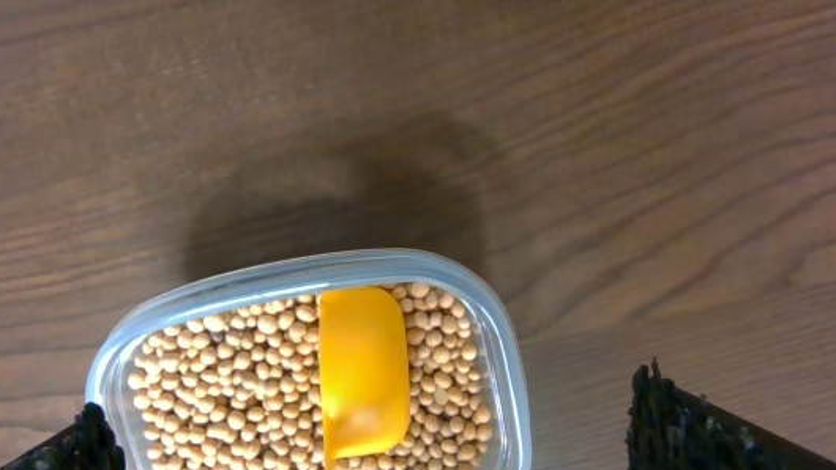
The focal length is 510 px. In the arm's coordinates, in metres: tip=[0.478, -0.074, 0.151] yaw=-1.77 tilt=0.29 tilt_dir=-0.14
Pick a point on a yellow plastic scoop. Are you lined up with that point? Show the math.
Yellow plastic scoop: pixel (362, 352)
Going straight down, the gripper lands at: (360, 317)
Offset right in the image ≈ 0.001 m
Offset up in the image ≈ -0.012 m
Image right, in the arm's axes = (cos(yaw), sin(yaw)) = (cos(-1.77), sin(-1.77)) = (-0.198, -0.980)
Image up, in the arm's axes = (-sin(yaw), cos(yaw)) = (0.980, -0.198)
Move = offset right * image right + offset up * image up = 0.001 * (-0.198, -0.980) + (-0.012) * (0.980, -0.198) = (-0.012, 0.001) m
New position = tip + move = (0.478, -0.074) + (-0.012, 0.001) = (0.466, -0.073) m
Length of the move = sqrt((-0.012)^2 + 0.001^2) = 0.012 m
Lined up (within 0.02 m)? 0.012 < 0.02, so yes
